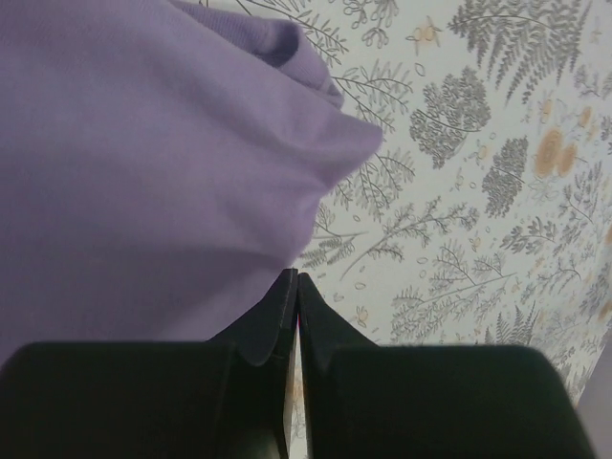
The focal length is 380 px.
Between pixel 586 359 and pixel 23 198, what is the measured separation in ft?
2.578

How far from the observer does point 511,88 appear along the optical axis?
0.802 ft

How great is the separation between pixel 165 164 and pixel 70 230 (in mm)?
37

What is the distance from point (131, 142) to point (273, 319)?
7.4 cm

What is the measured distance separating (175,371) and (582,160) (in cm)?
42.6

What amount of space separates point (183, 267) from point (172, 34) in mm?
80

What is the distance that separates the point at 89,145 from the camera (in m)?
0.113

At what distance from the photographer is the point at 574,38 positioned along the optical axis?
0.268 meters

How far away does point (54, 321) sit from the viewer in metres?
0.127

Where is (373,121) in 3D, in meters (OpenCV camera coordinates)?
(0.038, -0.056, 0.188)

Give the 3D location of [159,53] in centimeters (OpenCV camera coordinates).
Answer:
(-4.1, -5.2, 10.8)

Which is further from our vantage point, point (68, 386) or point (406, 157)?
point (406, 157)

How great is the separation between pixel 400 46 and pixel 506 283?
0.251 meters

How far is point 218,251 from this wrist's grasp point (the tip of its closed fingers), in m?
0.032

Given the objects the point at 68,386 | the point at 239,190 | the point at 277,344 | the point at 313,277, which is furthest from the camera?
the point at 313,277

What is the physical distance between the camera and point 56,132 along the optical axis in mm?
108

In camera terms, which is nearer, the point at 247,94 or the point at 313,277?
the point at 247,94

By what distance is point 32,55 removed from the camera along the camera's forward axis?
0.325 feet

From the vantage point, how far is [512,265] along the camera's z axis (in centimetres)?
33.4

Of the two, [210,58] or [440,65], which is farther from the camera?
[440,65]

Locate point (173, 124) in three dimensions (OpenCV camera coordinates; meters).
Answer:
(-0.041, -0.036, 0.123)

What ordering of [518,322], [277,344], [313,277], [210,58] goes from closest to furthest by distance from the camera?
[277,344] < [210,58] < [313,277] < [518,322]

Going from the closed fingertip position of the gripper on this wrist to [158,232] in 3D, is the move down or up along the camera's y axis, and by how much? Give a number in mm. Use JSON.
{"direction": "up", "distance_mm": 18}

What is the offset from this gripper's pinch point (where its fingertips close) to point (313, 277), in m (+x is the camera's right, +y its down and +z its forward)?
(0.009, 0.006, 0.050)

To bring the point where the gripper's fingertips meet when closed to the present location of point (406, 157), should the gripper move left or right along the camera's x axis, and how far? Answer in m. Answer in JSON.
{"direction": "right", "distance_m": 0.062}

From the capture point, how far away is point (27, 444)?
0.028 metres

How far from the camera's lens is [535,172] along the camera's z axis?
30.1cm
